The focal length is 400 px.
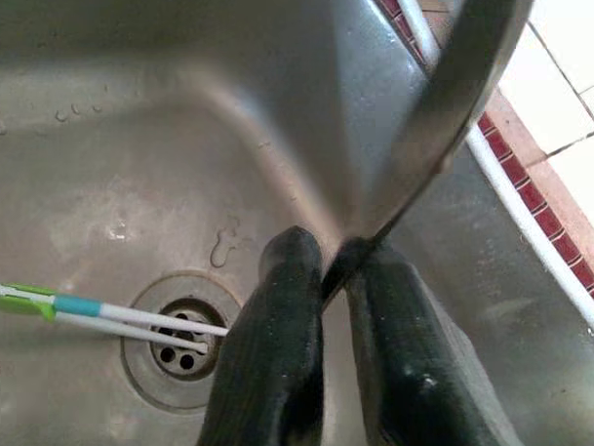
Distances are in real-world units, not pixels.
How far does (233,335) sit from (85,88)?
0.799ft

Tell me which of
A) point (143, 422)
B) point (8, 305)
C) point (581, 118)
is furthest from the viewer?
point (581, 118)

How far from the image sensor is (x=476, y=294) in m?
0.267

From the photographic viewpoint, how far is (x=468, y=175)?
0.239m

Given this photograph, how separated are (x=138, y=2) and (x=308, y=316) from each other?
0.245 meters

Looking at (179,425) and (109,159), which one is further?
(109,159)

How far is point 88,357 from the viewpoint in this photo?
0.691ft

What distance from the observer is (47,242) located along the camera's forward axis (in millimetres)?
213

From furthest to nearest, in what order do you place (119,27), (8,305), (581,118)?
(581,118) > (119,27) > (8,305)

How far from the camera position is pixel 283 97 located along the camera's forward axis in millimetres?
297

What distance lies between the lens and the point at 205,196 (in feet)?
0.935

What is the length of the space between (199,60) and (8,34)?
0.116m

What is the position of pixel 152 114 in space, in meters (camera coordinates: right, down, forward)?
(-0.103, -0.077, 0.276)

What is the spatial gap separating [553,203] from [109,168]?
11.59 inches

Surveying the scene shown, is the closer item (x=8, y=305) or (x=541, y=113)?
(x=8, y=305)

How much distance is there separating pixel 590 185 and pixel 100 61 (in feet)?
1.161

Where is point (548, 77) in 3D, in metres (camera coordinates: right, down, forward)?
(0.181, -0.105, 0.277)

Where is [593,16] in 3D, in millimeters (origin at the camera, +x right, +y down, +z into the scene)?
(195, -136, 254)

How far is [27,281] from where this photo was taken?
0.202 metres

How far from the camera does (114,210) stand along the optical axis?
242 mm

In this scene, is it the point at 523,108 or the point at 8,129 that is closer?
the point at 8,129

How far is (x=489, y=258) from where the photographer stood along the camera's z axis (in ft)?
0.827

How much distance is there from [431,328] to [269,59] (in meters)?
0.264
